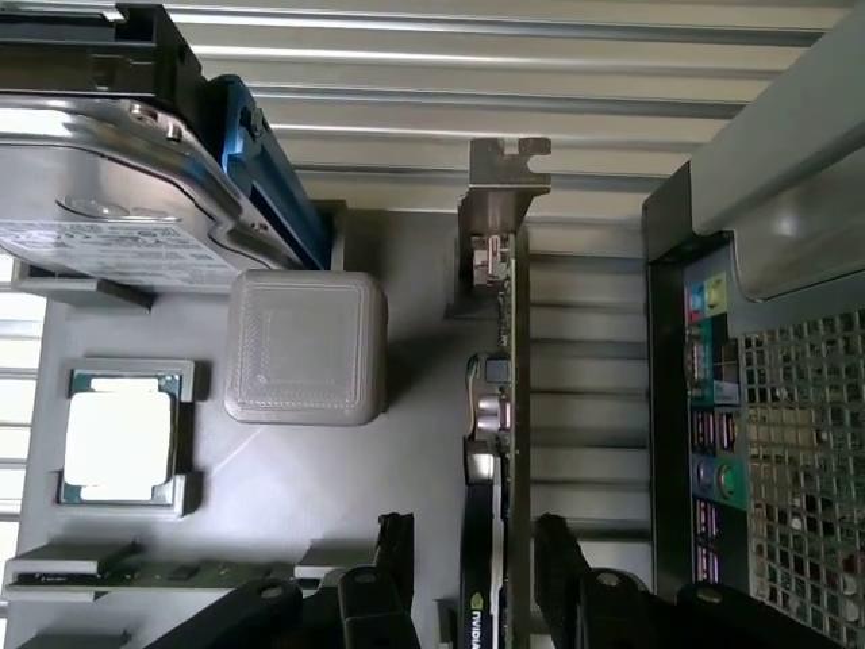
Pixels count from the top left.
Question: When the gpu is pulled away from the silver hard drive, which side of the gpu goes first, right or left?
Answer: right

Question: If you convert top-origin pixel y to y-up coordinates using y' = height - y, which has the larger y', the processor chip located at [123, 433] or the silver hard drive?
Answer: the silver hard drive

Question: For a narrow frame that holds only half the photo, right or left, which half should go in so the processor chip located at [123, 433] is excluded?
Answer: right

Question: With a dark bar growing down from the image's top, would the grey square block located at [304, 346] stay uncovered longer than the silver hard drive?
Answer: yes

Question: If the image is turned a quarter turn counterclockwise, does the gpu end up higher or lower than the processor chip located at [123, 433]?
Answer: higher

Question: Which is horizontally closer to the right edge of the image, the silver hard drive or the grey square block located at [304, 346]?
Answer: the grey square block

